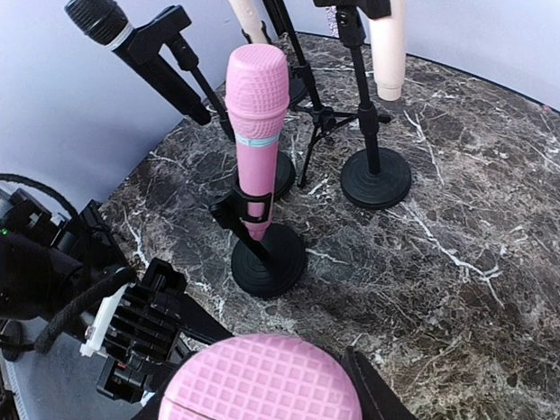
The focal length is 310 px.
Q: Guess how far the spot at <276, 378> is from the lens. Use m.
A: 0.066
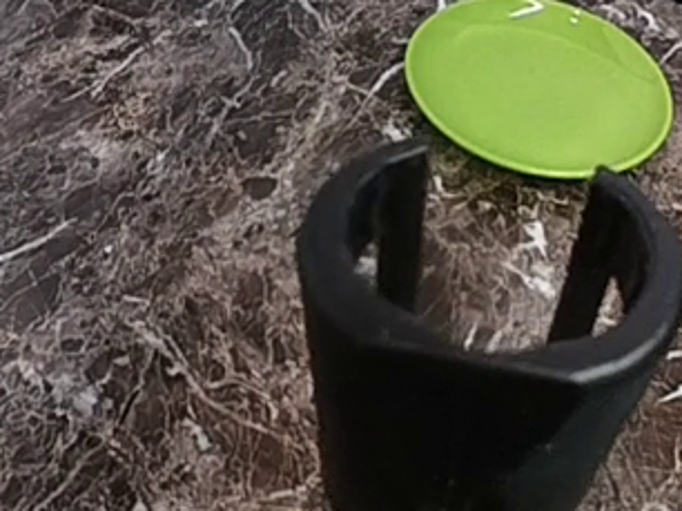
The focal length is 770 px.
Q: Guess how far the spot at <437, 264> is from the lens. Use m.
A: 0.344
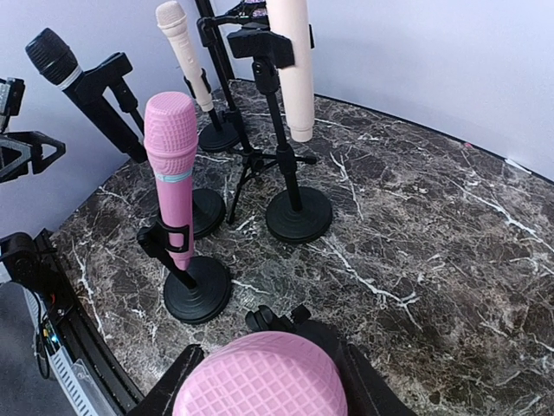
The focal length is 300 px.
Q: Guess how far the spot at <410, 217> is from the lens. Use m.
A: 0.439
